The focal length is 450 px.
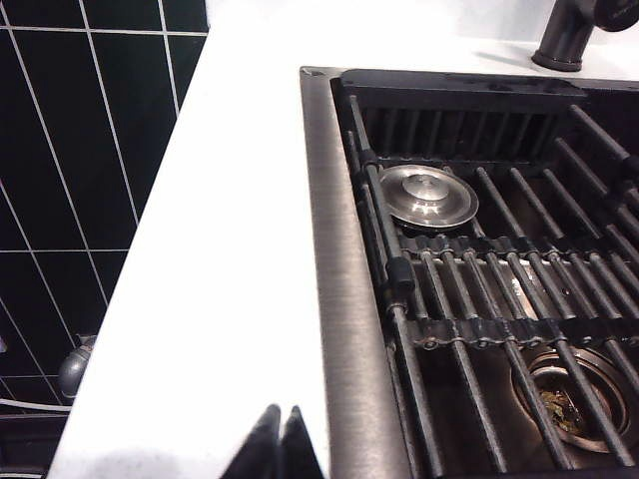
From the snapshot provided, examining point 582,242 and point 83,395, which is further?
point 582,242

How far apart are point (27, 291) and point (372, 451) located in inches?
28.90

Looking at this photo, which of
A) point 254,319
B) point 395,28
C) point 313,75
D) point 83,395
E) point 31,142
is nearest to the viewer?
point 83,395

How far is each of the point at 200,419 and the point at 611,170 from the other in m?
0.343

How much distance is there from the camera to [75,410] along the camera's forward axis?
0.491ft

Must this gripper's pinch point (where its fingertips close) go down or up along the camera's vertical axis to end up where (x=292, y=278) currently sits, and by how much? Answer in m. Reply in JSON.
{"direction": "up", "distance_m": 0.021}

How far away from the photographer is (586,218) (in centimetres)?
37.2

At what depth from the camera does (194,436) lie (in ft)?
0.475

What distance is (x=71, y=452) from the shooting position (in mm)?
139

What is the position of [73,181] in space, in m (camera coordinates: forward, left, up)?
(0.587, 0.328, 0.077)

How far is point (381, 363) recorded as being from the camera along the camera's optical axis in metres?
0.170

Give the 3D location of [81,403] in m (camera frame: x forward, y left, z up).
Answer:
(0.151, 0.082, -0.054)

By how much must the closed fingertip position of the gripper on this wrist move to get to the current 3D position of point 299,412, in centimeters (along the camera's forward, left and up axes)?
(5.8, 0.1, -2.0)

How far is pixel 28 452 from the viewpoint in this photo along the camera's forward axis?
2.898ft

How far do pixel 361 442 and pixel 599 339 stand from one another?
202 mm

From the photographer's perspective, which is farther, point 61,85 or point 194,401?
point 61,85

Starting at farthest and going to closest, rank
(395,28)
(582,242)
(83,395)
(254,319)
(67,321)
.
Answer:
(67,321), (395,28), (582,242), (254,319), (83,395)

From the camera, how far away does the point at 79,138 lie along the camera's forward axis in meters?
0.550

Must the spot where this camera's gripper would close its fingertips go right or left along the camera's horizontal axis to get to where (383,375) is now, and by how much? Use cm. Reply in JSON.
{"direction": "right", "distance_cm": 3.0}

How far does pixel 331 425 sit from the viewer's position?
0.150 metres

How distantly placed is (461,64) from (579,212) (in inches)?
7.18

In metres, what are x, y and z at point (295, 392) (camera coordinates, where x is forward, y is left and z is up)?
(0.158, 0.012, -0.053)

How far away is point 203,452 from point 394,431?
0.201 ft

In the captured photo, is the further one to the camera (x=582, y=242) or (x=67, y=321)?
(x=67, y=321)

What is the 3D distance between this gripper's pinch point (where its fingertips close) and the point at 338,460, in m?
0.057

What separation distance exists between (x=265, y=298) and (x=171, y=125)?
423 millimetres

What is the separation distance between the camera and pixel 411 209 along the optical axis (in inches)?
13.66
